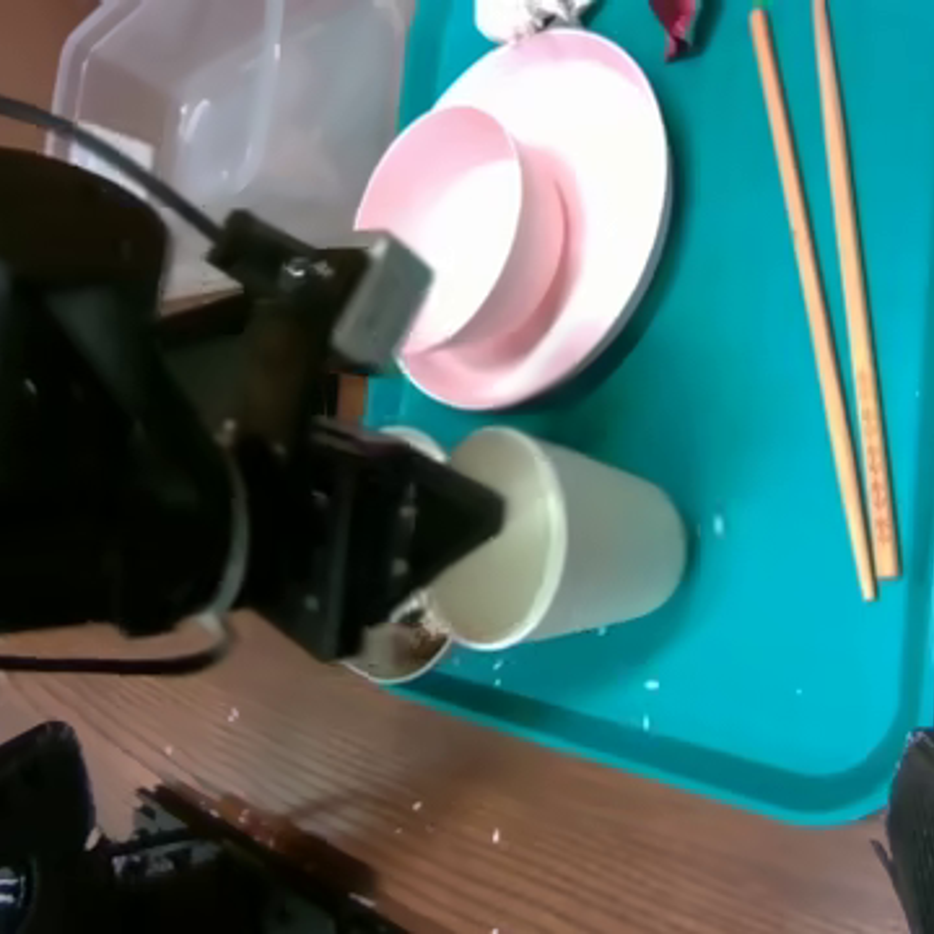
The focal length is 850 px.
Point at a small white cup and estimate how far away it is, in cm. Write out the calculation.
Position in the image: (577, 572)
Opposite edges: (547, 636), (576, 454)
Span in pixels = √((576 − 547)² + (636 − 454)²) = 184 px
True span ≈ 6.4 cm
Depth = focal length × true span ÷ span in pixels = 850 × 6.4 ÷ 184 = 29.6 cm
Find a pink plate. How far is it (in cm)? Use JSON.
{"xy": [564, 89], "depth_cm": 39.2}
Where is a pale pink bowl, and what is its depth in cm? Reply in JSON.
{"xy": [460, 195], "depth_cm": 41.5}
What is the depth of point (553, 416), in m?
0.40
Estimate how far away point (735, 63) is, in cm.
35.3
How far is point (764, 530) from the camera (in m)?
0.32
